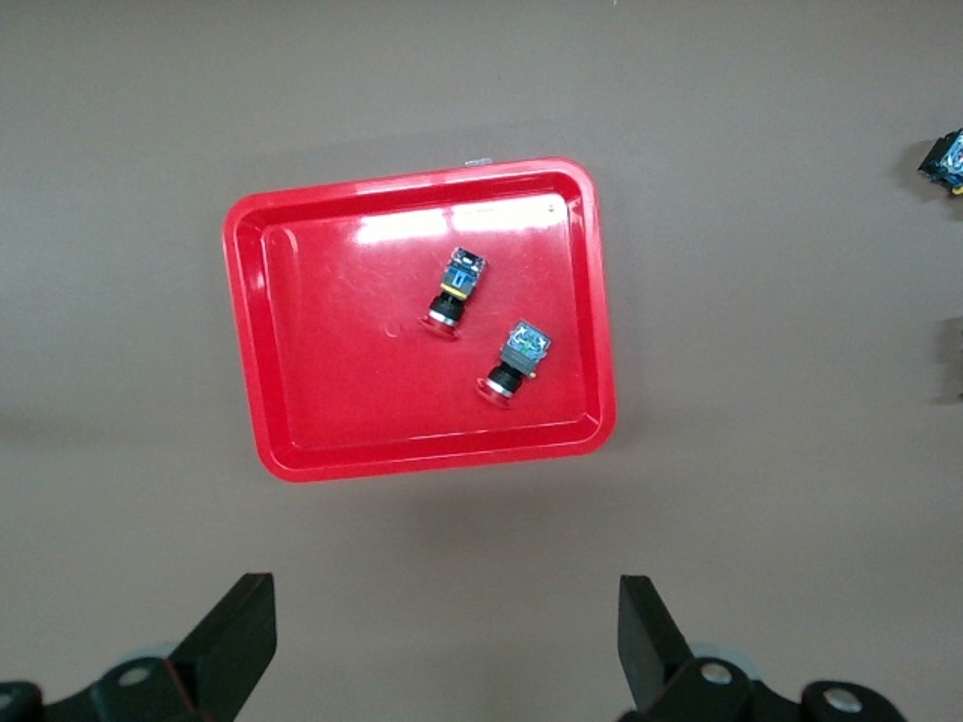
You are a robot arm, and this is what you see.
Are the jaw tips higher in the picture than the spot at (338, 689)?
Yes.
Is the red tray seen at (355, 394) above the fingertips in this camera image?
Yes.
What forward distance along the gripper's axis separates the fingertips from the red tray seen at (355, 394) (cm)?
Around 39.4 centimetres forward.
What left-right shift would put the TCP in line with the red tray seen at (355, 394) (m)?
From here, 0.115 metres left.
